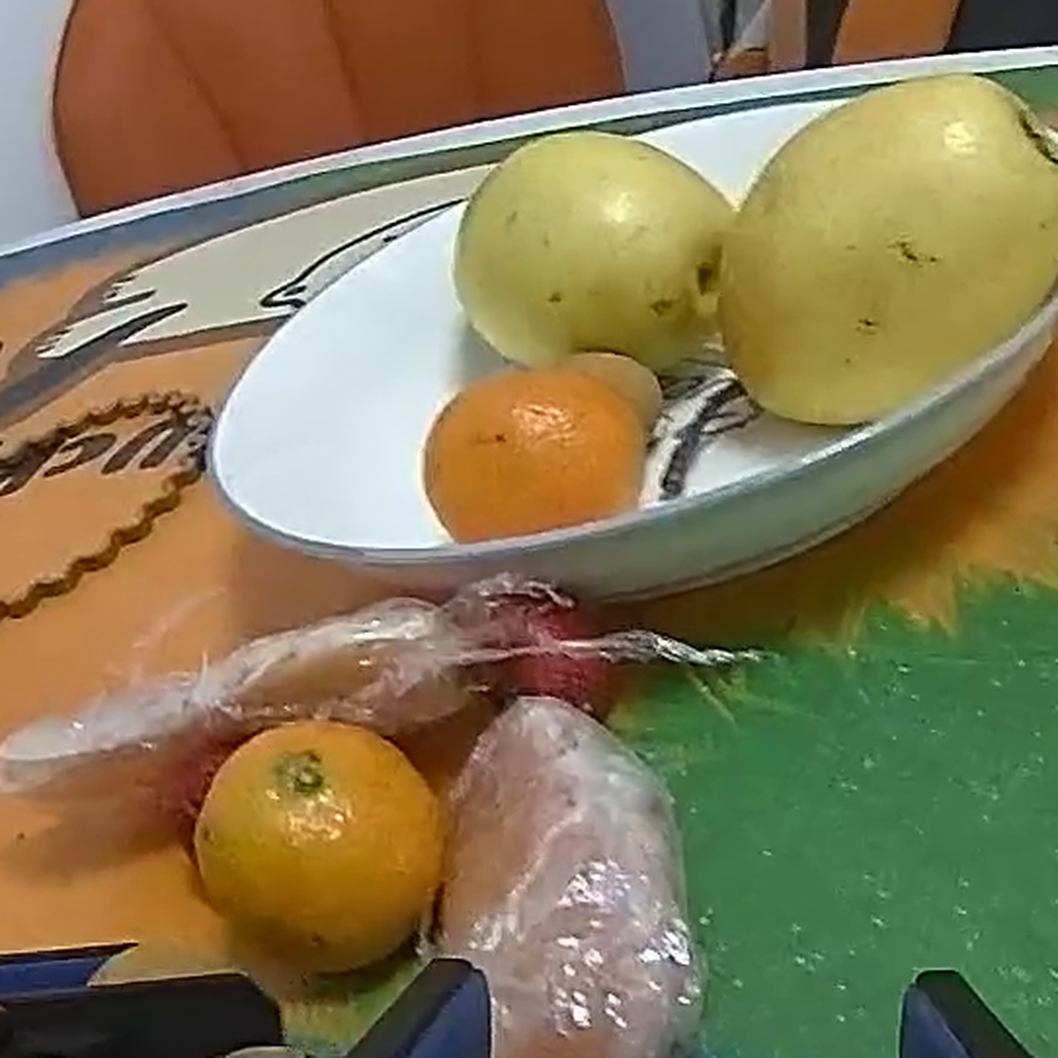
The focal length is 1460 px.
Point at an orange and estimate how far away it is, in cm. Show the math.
Location: (321, 848)
Opposite edges: (222, 922), (425, 775)
Size in pixels = √((425 − 222)² + (922 − 775)²) = 251 px
Real size ≈ 4.0 cm
Depth = focal length × real size ÷ size in pixels = 1460 × 4.0 ÷ 251 = 23.3 cm
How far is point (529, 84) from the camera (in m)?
1.093
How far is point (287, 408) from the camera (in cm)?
33.9
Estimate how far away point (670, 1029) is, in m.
0.187
